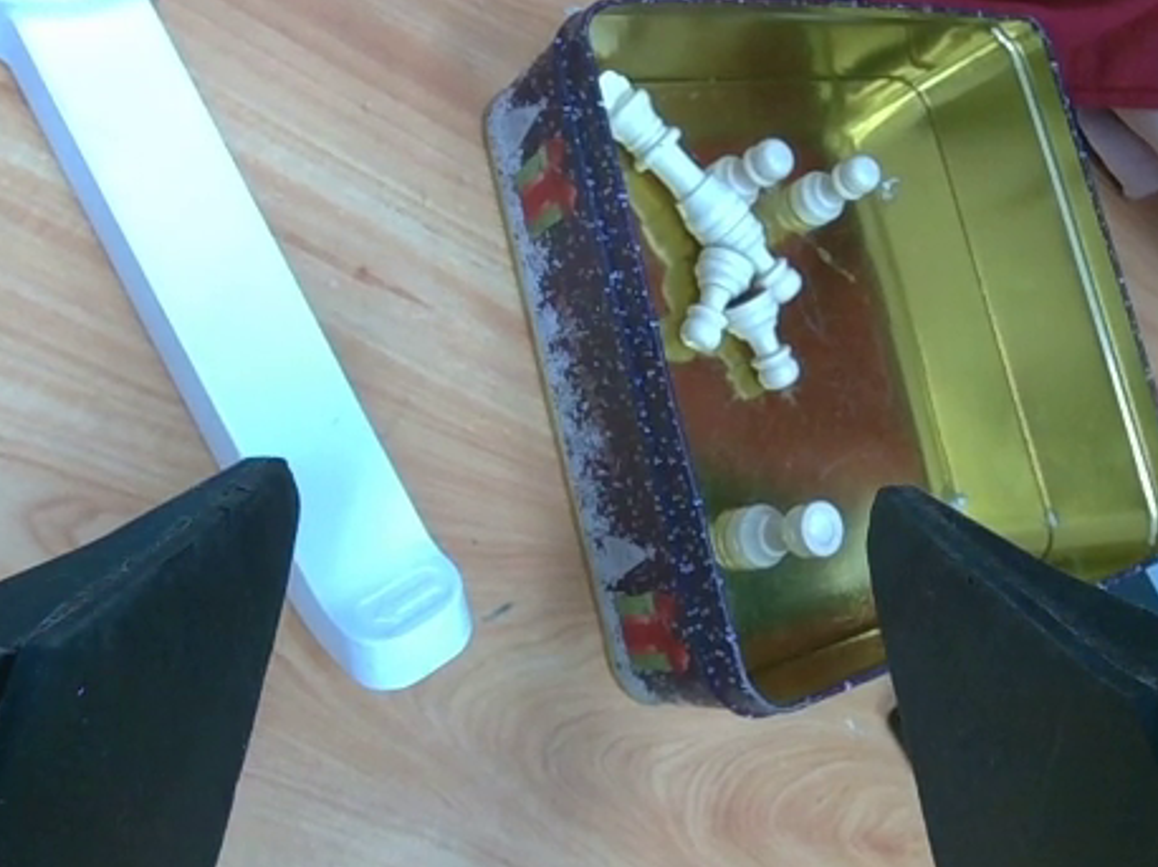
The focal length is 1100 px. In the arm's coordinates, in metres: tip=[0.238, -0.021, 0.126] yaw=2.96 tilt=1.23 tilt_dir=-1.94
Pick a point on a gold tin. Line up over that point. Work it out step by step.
Gold tin: at (977, 395)
Going straight down, the gripper lands at: (367, 570)
Error right in the picture: about 0.198 m
Error up in the picture: about 0.071 m
Picture right, in the arm's axes = (cos(yaw), sin(yaw)) = (cos(2.96), sin(2.96)) = (-0.984, 0.181)
Picture up, in the arm's axes = (-sin(yaw), cos(yaw)) = (-0.181, -0.984)
Move = error right * picture right + error up * picture up = 0.198 * (-0.984, 0.181) + 0.071 * (-0.181, -0.984) = (-0.208, -0.034) m
Goal = tip + move = (0.238, -0.021) + (-0.208, -0.034) = (0.030, -0.055) m
Distance to move = sqrt((-0.208)^2 + (-0.034)^2) = 0.211 m
Already lined up (within 0.02 m)? 0.211 >= 0.02, so no
